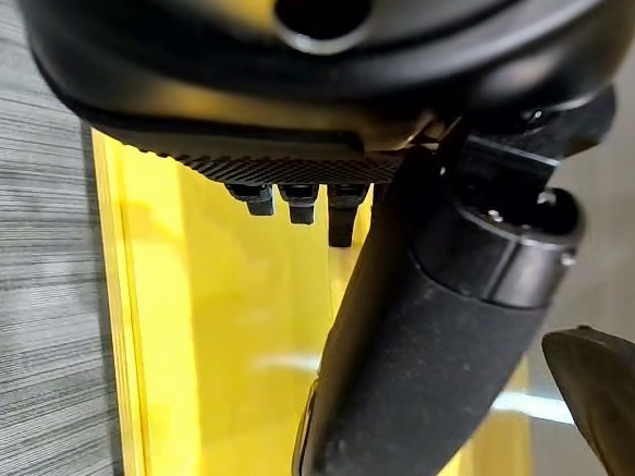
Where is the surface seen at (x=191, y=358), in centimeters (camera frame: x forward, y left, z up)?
(46.1, 17.5, -16.8)

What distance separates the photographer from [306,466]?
9.0cm

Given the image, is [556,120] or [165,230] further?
[165,230]

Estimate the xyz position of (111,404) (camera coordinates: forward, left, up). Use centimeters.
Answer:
(54.4, 33.6, -27.2)

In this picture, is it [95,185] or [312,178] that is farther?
[95,185]

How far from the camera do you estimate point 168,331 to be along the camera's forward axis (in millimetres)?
444

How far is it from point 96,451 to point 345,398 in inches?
25.18

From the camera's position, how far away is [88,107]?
0.061 meters

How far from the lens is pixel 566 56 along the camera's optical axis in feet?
0.168

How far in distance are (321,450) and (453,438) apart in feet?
0.127

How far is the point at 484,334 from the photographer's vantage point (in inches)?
2.76

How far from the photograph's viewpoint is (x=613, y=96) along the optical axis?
5.9cm

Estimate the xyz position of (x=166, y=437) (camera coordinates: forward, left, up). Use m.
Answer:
(0.432, 0.197, -0.260)

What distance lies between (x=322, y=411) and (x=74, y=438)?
2.008 feet

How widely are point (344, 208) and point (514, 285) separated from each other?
9.0 centimetres

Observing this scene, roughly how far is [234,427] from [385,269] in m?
0.528

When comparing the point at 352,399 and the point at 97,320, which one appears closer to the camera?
the point at 352,399

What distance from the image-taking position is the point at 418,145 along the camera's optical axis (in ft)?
0.229

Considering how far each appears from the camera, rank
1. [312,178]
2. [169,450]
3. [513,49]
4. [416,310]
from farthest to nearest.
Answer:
[169,450]
[312,178]
[416,310]
[513,49]

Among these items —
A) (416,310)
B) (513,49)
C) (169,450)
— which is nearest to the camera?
(513,49)

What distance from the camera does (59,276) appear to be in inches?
20.09

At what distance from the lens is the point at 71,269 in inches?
20.54

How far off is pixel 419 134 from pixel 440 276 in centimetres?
2.9
